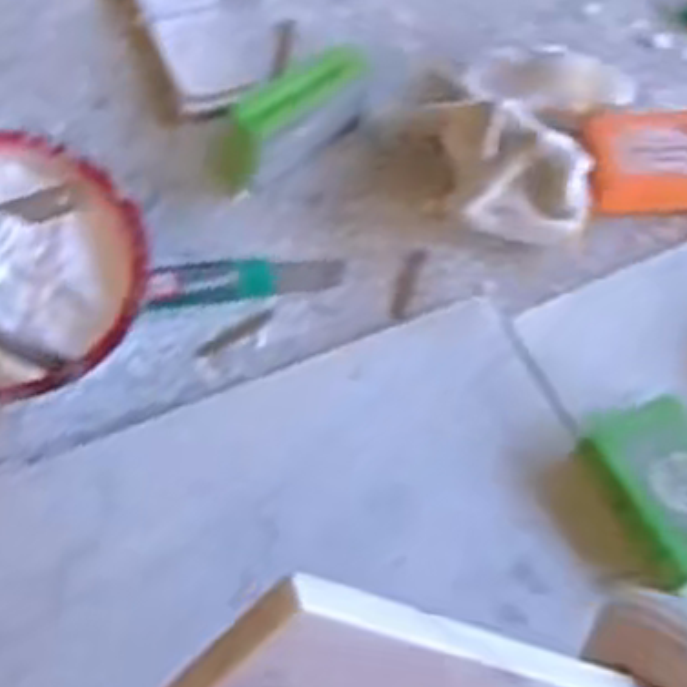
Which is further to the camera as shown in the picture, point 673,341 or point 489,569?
point 673,341

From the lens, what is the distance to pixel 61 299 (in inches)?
29.42

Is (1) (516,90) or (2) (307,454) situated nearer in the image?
(2) (307,454)

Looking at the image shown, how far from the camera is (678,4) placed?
964mm

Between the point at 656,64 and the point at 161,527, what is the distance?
1.599ft

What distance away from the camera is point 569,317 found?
81.1cm

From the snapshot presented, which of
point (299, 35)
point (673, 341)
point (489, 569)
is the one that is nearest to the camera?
point (489, 569)

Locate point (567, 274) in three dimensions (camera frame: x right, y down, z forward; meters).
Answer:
(0.136, -0.043, 0.827)

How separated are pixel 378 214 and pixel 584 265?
5.12 inches

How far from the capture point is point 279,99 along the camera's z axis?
0.786 metres

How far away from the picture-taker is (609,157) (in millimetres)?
853

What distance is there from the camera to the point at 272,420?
74.9 centimetres

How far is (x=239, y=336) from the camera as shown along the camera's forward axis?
78.6cm

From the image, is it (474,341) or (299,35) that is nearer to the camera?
(474,341)

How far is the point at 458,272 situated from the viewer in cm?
82.6

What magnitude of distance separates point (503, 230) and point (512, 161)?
0.049 m

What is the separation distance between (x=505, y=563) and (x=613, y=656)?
1.268ft

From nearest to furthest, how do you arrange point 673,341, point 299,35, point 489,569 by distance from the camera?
point 489,569 → point 673,341 → point 299,35

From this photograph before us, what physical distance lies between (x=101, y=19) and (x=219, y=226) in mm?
191

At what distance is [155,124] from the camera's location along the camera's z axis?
0.846 m

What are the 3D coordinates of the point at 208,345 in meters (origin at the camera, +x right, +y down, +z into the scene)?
(-0.081, 0.001, 0.778)

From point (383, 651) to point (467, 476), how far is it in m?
0.467

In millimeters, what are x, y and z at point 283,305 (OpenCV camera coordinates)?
(-37, -23, 797)
